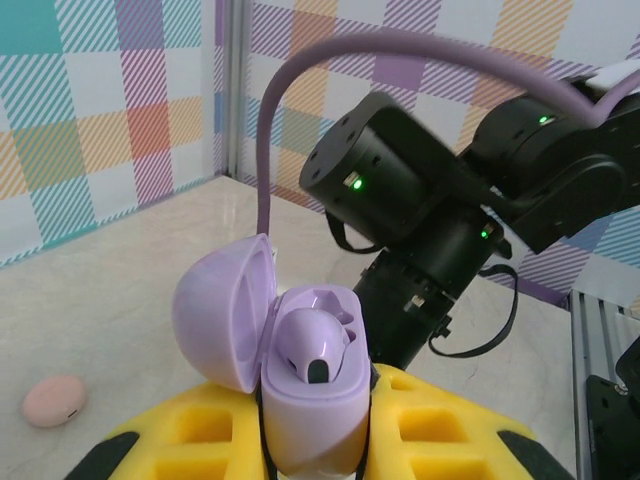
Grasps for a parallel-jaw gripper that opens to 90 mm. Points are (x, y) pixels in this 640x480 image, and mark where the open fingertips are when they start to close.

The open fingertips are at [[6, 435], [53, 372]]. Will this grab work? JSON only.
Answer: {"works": false, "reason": "slips"}

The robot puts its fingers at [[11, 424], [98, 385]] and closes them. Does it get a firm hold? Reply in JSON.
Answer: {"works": true}

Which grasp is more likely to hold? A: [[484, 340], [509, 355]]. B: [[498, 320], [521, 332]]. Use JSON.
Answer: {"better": "A", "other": "off_balance"}

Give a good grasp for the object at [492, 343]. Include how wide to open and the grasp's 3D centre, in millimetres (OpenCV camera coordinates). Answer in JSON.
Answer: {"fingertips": [[481, 338], [512, 355]], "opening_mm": 26, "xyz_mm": [149, 86, 318]}

